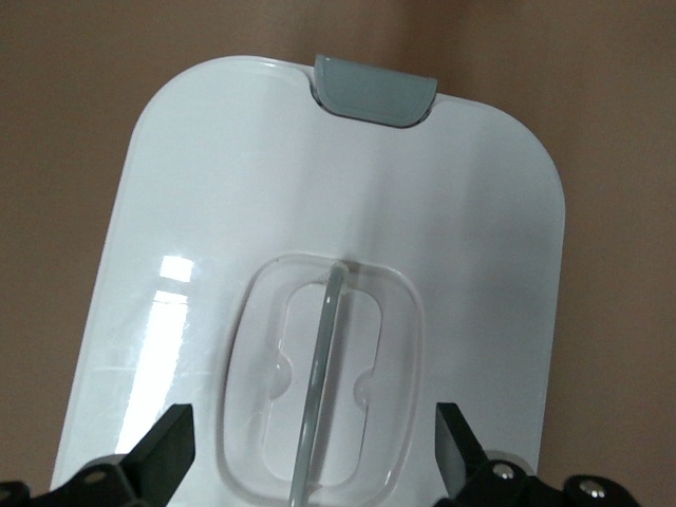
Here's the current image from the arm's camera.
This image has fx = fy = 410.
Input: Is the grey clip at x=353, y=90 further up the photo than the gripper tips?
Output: yes
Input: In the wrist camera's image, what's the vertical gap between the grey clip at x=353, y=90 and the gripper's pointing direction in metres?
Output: up 0.159
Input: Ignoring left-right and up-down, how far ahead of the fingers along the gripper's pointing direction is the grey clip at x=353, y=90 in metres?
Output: 0.107
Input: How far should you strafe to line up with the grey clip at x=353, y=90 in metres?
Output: right 0.018
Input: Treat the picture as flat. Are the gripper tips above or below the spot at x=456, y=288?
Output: below
